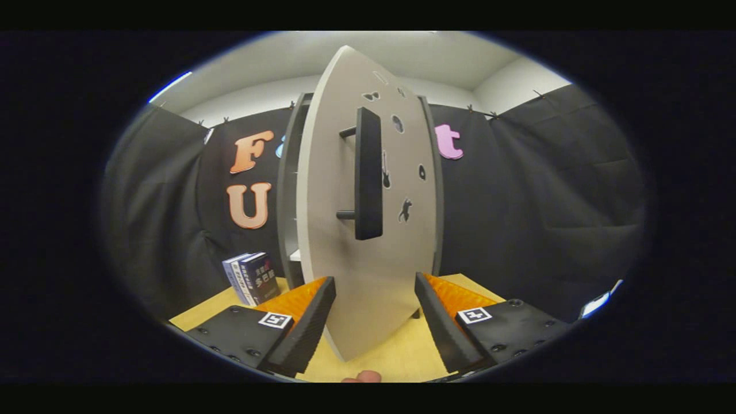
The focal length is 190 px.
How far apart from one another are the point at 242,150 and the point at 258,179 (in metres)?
0.28

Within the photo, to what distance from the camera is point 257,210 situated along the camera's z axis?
0.91 metres

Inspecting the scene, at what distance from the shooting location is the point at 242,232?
90.8 centimetres

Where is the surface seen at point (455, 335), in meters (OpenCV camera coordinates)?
(0.039, 0.066, 0.065)

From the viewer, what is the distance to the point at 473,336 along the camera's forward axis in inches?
2.29

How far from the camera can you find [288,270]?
18.02 inches

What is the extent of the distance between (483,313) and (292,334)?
0.10 meters

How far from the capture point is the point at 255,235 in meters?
0.91

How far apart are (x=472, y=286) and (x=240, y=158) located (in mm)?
1484

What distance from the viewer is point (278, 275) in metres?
0.92

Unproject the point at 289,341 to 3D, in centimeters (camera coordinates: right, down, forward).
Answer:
(-3.8, 6.7, 6.1)

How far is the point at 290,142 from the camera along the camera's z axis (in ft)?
1.47

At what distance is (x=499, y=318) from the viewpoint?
6.5 centimetres

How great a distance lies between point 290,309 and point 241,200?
1.08 m

